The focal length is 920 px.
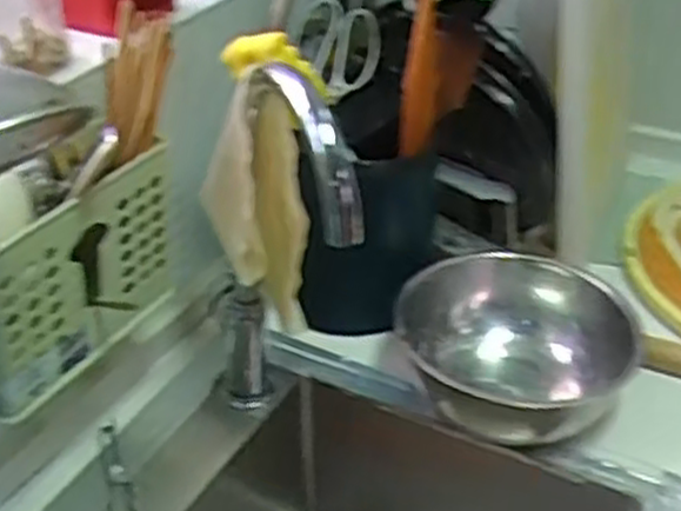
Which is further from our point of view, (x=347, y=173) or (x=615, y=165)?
(x=615, y=165)

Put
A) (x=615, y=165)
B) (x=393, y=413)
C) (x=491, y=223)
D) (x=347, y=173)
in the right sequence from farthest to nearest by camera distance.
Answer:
(x=615, y=165) → (x=491, y=223) → (x=393, y=413) → (x=347, y=173)

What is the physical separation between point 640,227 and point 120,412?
61.7cm

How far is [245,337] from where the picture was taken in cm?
88.5

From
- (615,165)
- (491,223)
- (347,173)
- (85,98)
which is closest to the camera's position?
(347,173)

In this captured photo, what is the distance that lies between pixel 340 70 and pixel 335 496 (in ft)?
1.536

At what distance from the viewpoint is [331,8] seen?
0.977 metres

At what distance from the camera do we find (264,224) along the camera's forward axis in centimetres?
81.2

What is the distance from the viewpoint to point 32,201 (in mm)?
690

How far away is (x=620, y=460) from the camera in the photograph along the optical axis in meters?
0.830

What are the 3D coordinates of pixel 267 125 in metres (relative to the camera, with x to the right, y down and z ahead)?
(-0.056, -0.099, 0.706)

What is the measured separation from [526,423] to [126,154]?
42.5cm

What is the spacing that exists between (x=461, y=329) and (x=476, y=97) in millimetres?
237

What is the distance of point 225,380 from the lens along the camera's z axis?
90.7 cm

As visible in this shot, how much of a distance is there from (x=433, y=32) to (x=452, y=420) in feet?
1.204

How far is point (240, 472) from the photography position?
1.054 m

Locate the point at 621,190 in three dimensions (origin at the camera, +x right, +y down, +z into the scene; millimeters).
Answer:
(380, -88, 1255)

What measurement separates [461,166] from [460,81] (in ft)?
0.533

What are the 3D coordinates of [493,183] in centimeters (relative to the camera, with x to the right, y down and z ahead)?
(17.0, -8.1, 103.2)

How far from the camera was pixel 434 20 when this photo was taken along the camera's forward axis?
34.21 inches

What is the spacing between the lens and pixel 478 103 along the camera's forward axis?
3.096 ft

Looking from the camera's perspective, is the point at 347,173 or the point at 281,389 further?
the point at 281,389

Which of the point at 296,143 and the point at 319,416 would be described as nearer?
the point at 296,143
